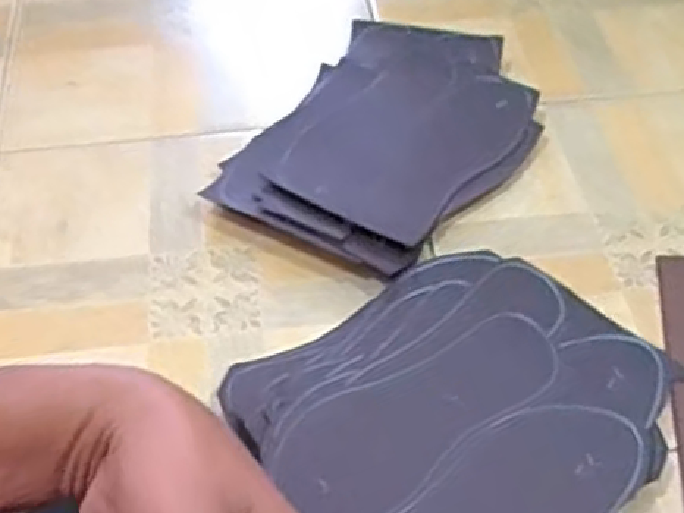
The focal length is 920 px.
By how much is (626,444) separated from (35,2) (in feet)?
2.675

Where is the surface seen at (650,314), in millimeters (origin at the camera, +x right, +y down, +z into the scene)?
(260, 49, 772)

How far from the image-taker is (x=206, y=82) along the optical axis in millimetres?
949

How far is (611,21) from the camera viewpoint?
101.3cm

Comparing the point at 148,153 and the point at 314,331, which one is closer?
the point at 314,331

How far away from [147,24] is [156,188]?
10.19 inches

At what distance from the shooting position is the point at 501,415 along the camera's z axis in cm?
66.6

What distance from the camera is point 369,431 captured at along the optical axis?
0.661 metres

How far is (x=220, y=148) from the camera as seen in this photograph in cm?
89.8

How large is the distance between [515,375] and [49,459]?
409 millimetres

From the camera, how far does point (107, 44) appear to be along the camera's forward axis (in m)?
1.011

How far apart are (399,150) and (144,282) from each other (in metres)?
0.265

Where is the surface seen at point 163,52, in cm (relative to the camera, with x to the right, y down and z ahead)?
(-19.1, -21.9, 99.0)

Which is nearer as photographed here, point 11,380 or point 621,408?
point 11,380

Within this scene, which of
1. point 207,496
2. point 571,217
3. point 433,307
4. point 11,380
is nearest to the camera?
point 207,496

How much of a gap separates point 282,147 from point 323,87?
3.89 inches

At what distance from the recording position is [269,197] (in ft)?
2.729

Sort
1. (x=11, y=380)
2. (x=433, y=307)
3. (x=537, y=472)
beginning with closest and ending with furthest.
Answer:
(x=11, y=380) < (x=537, y=472) < (x=433, y=307)

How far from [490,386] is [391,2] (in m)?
0.536

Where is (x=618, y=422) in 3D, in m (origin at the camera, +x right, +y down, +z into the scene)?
(0.198, 0.119, 0.658)

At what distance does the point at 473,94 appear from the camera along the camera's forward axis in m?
0.910

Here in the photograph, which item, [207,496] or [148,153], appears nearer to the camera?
[207,496]

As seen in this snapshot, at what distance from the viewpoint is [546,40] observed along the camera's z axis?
987mm
